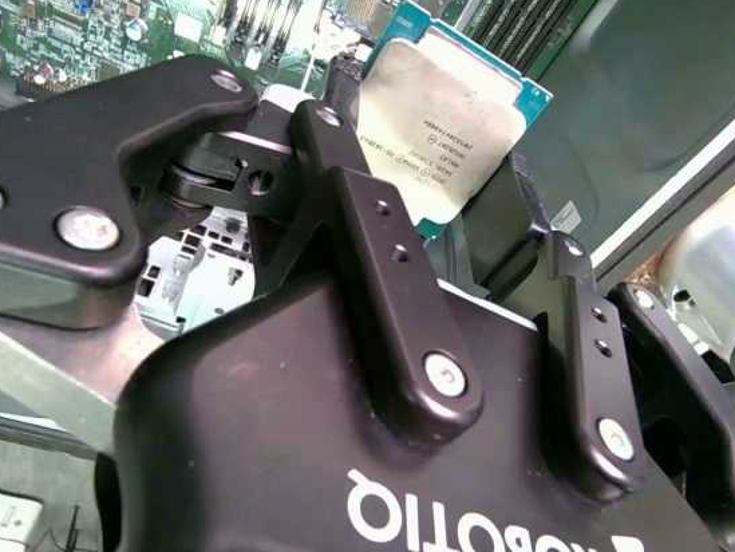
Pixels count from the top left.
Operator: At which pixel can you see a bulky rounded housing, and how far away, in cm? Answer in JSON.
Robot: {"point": [247, 470], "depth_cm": 4.9}
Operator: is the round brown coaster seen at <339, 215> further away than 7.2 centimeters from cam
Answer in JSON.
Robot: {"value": null}
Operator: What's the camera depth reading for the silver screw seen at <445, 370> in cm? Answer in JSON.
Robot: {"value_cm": 6.2}
